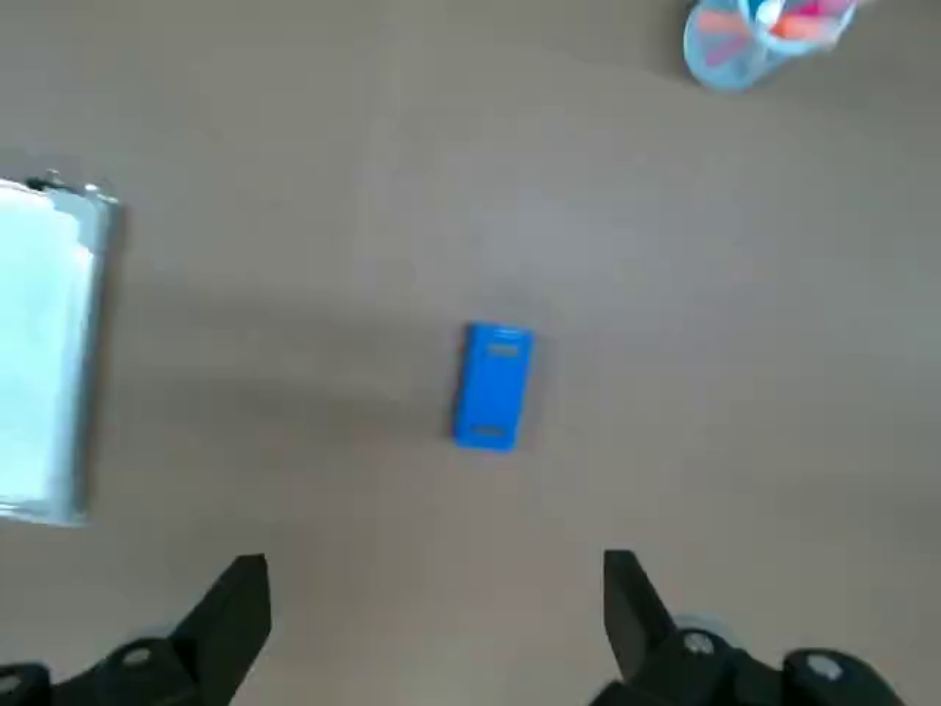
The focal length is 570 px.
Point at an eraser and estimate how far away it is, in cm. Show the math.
Location: (491, 384)
Opposite edges: (481, 449), (501, 324)
Span in the image = √((501 - 481)² + (449 - 324)²) = 127 px
Actual span ≈ 11.2 cm
Distance = focal length × actual span / span in the image = 570 × 11.2 / 127 = 50.3 cm
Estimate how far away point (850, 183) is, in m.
0.512
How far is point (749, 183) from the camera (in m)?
0.509
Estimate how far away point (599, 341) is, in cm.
52.2
